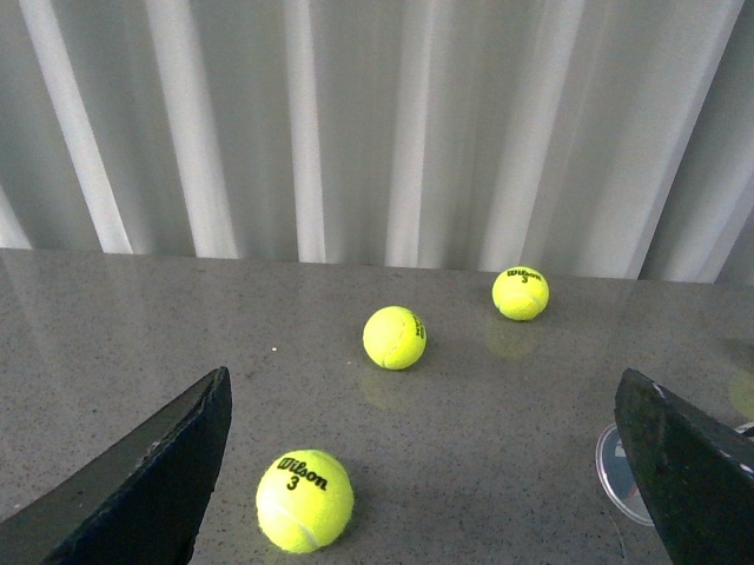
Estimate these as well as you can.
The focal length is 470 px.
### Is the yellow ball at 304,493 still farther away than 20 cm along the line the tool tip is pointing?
nope

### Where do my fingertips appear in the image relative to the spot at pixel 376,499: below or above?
In the image, the fingertips are above the spot at pixel 376,499.

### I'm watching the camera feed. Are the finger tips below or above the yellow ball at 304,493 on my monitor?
In the image, the finger tips are above the yellow ball at 304,493.

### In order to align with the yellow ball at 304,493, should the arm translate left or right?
For the yellow ball at 304,493, it's left.

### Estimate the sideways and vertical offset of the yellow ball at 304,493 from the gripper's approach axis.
Go 5.7 cm to the left and 20.5 cm down.

